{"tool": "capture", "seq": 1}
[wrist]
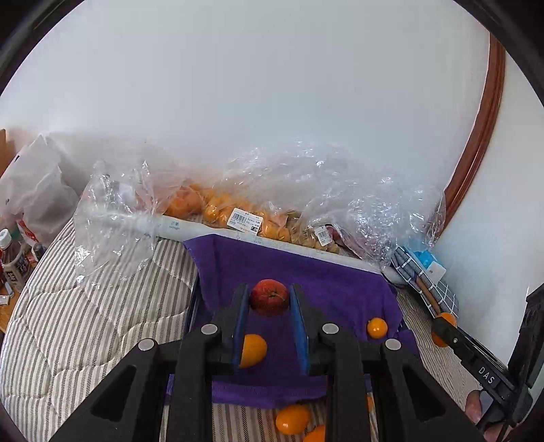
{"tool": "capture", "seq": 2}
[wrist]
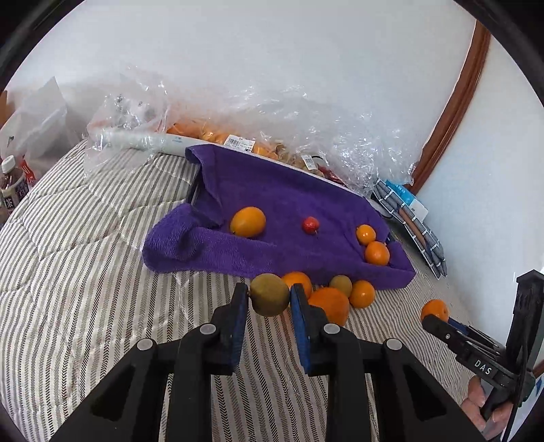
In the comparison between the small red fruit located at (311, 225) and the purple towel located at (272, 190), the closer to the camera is the small red fruit.
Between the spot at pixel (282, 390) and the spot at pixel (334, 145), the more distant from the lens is the spot at pixel (334, 145).
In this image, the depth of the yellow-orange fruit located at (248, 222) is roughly 8.3in.
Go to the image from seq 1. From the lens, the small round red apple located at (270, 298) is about 4.3in away.
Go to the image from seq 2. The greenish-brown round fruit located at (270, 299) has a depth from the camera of 4.4in.
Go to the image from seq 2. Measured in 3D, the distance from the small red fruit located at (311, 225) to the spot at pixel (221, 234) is 5.5in.
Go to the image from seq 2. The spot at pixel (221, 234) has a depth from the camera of 6.7in.
